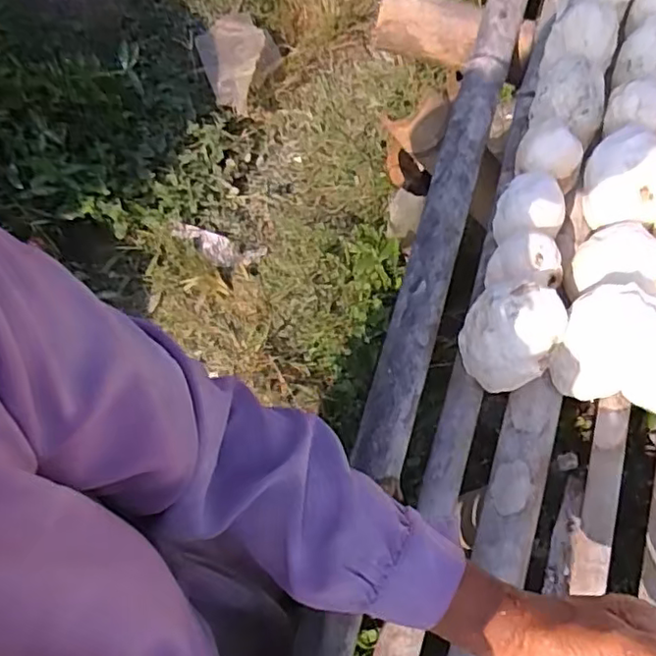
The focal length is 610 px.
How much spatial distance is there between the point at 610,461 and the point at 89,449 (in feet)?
1.448

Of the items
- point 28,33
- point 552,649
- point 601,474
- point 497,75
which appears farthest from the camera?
point 28,33

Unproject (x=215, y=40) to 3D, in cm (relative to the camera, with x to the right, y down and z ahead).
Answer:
(-25.8, -68.1, 156.6)

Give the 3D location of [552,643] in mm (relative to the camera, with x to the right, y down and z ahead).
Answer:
(126, 178, 316)

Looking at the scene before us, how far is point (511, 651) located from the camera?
329mm

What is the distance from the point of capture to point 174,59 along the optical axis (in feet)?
5.028

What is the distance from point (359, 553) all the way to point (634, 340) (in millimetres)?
299

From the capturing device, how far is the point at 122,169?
55.30 inches

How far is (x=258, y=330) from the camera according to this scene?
1329 millimetres

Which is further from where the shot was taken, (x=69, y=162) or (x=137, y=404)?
(x=69, y=162)

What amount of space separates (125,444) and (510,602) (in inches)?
9.18

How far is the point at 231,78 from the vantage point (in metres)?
1.495

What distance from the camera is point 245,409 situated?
379 millimetres

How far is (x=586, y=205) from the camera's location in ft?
1.887

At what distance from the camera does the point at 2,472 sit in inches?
8.17

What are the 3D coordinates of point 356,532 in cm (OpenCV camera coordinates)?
(1.8, 12.2, 35.2)

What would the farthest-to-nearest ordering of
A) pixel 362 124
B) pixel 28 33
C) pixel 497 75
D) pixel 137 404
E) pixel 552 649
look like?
1. pixel 362 124
2. pixel 28 33
3. pixel 497 75
4. pixel 552 649
5. pixel 137 404

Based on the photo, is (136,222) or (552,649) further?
(136,222)

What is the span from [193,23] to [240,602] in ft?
4.793

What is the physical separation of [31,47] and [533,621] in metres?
1.398

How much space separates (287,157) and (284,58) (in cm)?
24.4

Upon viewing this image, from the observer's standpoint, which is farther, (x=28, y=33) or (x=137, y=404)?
(x=28, y=33)

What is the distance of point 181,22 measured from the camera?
5.188ft
